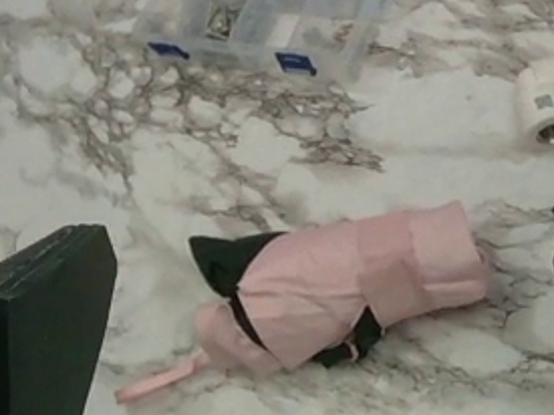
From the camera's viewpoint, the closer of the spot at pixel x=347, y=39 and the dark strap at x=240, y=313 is the dark strap at x=240, y=313.
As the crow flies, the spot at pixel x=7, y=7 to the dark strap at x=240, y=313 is 485 mm.
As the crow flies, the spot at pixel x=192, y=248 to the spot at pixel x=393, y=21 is 238 mm.
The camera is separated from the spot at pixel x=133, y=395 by 541 mm.
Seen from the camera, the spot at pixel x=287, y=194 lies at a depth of 575 mm.
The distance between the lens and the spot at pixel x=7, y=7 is 803 mm.
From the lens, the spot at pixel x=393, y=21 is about 613 mm away.
